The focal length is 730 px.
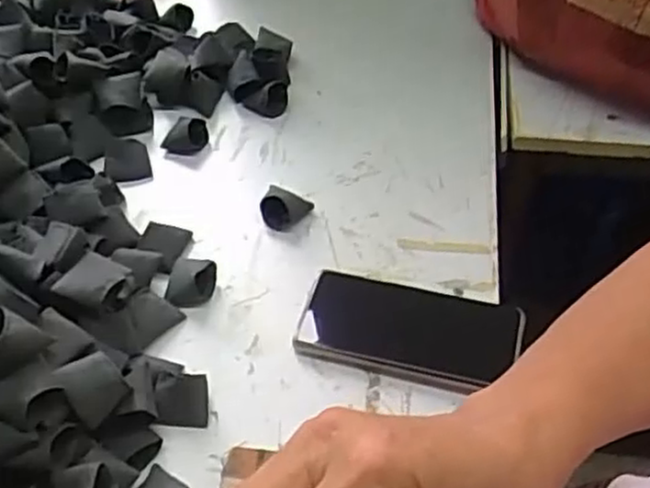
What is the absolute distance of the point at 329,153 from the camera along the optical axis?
0.685 meters

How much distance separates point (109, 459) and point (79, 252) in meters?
0.152

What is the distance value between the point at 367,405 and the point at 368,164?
0.786ft

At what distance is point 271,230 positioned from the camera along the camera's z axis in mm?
626

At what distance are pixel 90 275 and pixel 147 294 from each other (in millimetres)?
55

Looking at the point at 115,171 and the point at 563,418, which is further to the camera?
the point at 115,171

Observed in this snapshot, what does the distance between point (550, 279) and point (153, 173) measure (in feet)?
1.377

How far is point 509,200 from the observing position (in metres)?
0.776

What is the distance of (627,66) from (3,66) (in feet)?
1.828

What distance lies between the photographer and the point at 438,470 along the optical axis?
20.9 centimetres

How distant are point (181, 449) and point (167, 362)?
6.9 centimetres

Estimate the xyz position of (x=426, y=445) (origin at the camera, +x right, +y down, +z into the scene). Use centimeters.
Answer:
(3.0, 6.0, 21.5)

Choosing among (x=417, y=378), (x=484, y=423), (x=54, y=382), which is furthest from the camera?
(x=417, y=378)

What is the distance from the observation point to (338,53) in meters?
0.783

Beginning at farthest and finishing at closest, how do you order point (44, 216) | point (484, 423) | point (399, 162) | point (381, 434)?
point (399, 162) → point (44, 216) → point (484, 423) → point (381, 434)

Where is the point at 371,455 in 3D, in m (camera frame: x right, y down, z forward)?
(0.013, 0.059, 0.205)

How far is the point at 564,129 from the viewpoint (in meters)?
0.686

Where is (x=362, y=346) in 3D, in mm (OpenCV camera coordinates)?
(31, 84, 601)

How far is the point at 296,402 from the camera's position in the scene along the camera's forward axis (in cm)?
52.0

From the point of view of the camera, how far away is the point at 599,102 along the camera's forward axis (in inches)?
27.65

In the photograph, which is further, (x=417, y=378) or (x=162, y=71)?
(x=162, y=71)

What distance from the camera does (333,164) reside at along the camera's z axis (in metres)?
0.676

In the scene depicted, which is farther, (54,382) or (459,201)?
(459,201)
